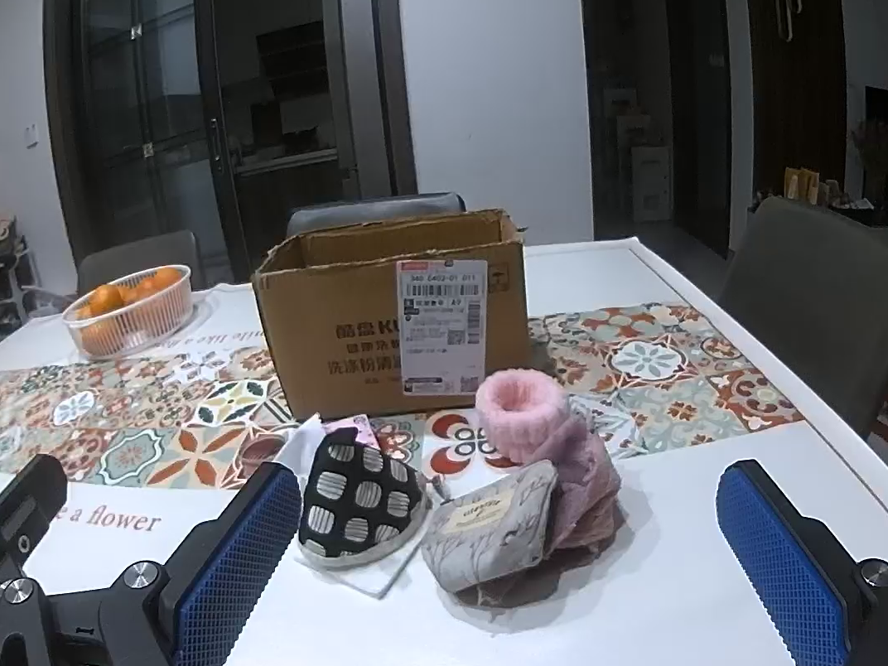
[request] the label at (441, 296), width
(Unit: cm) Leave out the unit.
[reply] 7.1
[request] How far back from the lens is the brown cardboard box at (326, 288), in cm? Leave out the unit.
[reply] 39.8
